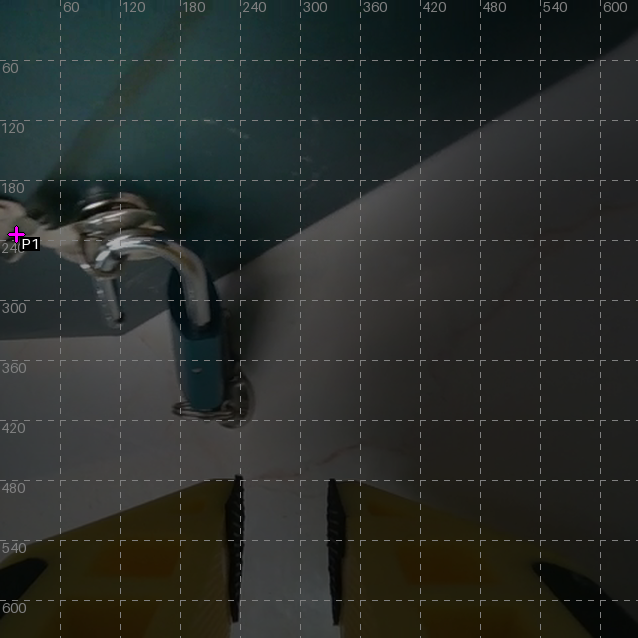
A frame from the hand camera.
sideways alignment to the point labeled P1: left 4.1 cm
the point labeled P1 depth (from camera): 7.8 cm
